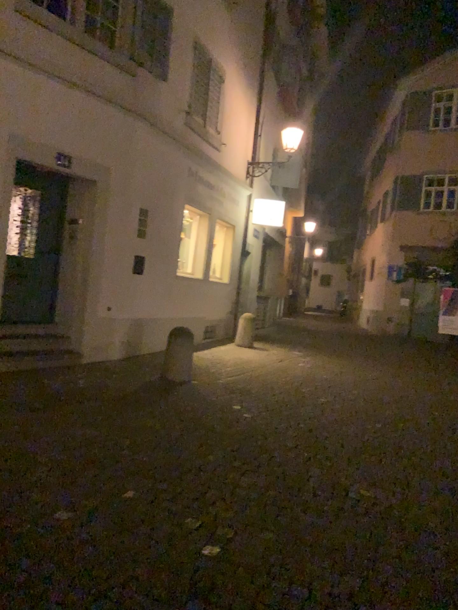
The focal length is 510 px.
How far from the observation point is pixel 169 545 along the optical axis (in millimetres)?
2752

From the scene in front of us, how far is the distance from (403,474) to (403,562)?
1.47 metres

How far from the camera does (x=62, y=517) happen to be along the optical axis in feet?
9.36

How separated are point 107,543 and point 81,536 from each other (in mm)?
151

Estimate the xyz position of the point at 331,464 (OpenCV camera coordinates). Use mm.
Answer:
(876, 1410, 4328)

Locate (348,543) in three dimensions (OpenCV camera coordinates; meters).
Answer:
(0.72, 1.47, 3.05)

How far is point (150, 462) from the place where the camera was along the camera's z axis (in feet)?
12.5

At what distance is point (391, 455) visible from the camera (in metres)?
4.74

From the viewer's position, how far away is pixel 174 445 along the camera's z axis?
422 cm

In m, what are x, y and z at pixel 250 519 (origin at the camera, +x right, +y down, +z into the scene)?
(0.14, 1.37, 3.17)

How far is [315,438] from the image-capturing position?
4.94 m

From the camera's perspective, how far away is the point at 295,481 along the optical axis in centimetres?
388

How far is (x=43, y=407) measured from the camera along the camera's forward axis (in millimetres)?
4660

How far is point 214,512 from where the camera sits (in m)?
3.19
